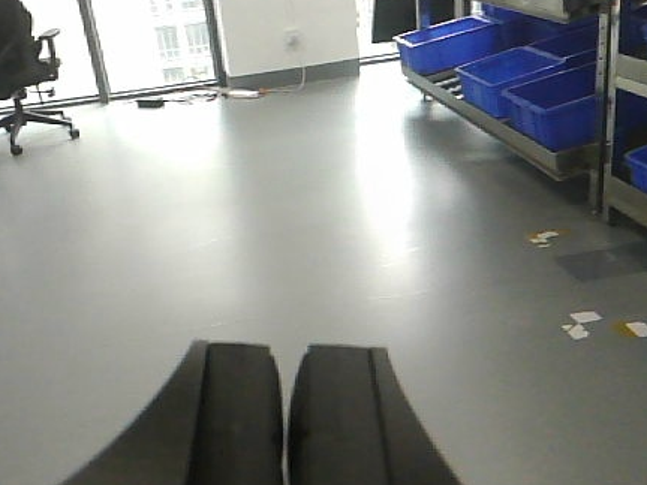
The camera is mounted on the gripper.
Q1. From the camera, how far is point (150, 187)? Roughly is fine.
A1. 324 cm

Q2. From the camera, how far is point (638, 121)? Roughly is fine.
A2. 256 cm

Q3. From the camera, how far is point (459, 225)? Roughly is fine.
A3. 259 cm

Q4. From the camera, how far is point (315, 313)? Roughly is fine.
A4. 212 cm

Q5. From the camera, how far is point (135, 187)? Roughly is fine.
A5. 326 cm

